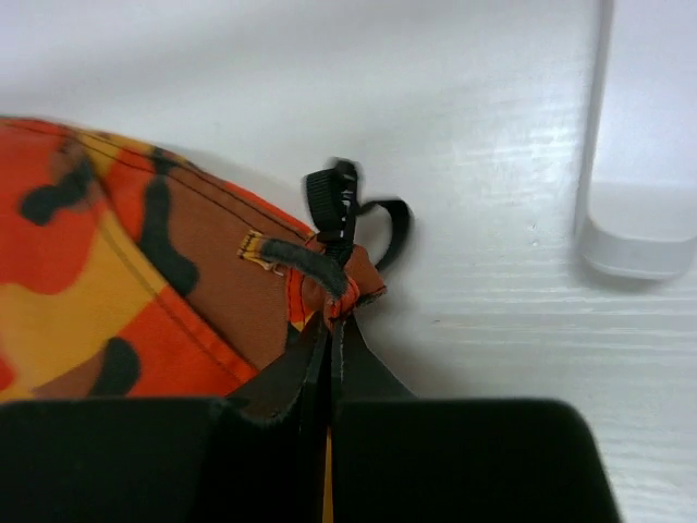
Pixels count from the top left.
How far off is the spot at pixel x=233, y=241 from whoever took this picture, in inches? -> 6.7 inches.
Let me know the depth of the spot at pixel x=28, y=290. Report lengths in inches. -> 7.4 inches.
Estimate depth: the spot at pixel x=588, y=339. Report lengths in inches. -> 5.5 inches.
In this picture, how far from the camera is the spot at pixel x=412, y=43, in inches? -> 6.3 inches.
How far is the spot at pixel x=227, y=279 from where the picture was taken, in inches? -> 6.6 inches.
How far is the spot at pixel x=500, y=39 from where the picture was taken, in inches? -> 5.9 inches.
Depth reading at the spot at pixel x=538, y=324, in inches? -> 5.8 inches.
